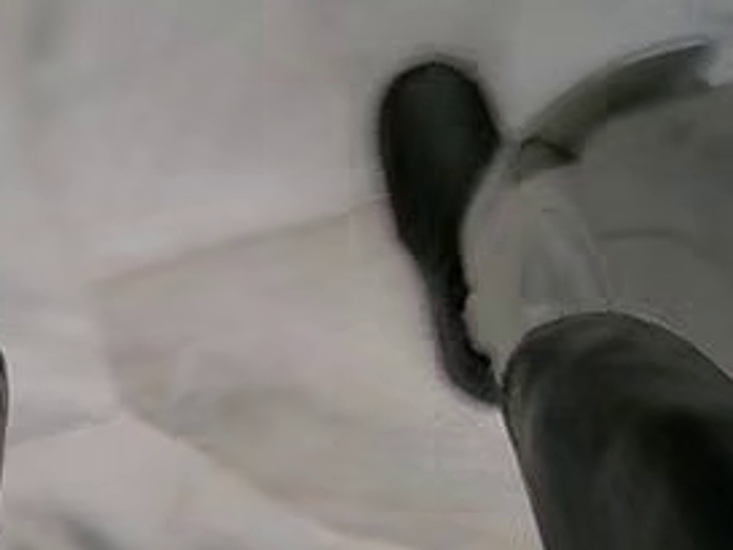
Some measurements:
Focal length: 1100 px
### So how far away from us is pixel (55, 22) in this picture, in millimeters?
600 mm.

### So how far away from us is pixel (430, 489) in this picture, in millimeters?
664 mm.

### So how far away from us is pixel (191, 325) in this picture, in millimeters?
641 mm.

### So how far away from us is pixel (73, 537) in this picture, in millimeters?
673 mm.

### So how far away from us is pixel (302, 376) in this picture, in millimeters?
648 mm.

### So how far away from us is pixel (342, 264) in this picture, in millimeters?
633 mm.

